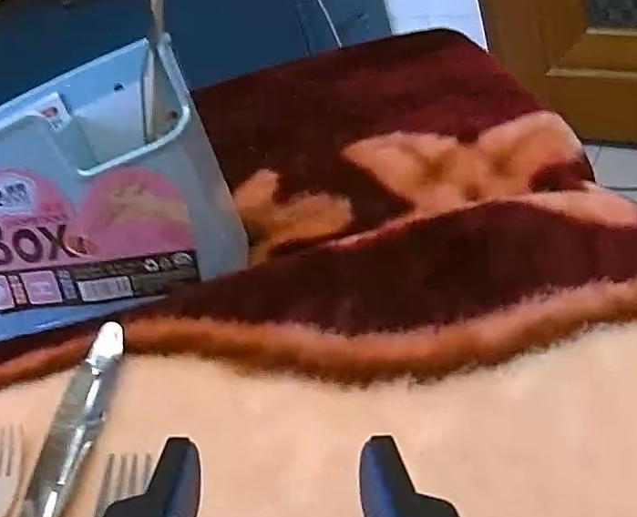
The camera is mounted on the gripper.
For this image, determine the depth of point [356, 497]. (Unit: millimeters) 148
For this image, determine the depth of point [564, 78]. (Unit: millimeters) 1281
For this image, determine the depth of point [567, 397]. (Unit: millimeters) 155
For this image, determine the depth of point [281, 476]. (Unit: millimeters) 161
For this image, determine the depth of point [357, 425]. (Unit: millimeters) 169
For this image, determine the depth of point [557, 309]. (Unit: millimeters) 183
